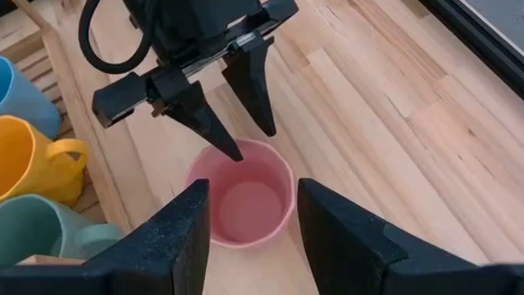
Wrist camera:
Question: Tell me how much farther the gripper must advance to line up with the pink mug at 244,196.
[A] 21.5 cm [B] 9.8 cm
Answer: [A] 21.5 cm

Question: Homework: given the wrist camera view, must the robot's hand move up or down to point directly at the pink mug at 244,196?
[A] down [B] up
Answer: [A] down

